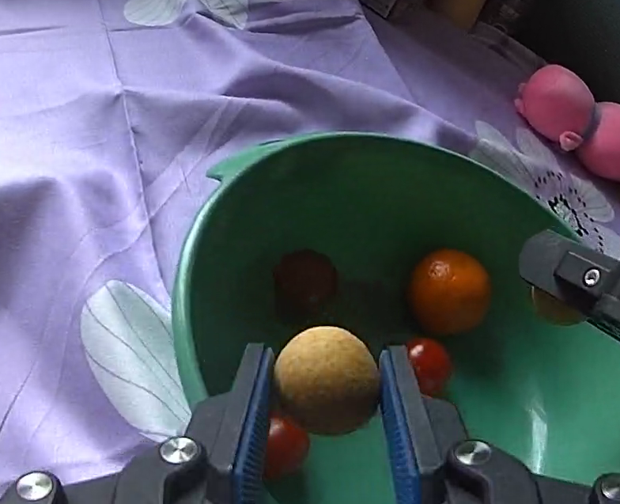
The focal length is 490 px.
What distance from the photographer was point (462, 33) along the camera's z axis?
1.885ft

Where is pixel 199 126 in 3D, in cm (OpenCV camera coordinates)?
(-6.8, -7.6, 28.4)

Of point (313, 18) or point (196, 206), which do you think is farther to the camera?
point (313, 18)

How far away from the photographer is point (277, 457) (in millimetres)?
165

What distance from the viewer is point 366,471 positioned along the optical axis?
0.618 ft

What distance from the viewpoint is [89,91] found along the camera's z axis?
0.28m

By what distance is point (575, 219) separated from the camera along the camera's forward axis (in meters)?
0.39

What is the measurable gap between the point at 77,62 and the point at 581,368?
1.202 feet

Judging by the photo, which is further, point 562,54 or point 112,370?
point 562,54

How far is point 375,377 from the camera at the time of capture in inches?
4.50

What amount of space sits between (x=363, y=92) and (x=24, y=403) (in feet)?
0.95

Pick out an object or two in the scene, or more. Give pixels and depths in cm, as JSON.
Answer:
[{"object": "purple flowered cloth", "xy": [14, 133], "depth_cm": 24.5}, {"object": "round tan fruit", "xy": [327, 390], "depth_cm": 11.0}, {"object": "green bowl", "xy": [489, 195], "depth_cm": 22.9}, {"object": "dark fruit", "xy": [305, 276], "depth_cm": 22.0}]

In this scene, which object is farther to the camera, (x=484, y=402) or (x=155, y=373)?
(x=484, y=402)

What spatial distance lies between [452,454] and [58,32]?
0.39 metres

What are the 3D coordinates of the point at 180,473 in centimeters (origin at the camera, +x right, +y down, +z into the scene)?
(-2.2, 3.7, 7.4)

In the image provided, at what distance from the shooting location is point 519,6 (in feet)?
1.90

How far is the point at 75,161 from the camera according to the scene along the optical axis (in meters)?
0.24

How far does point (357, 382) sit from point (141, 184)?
0.18m
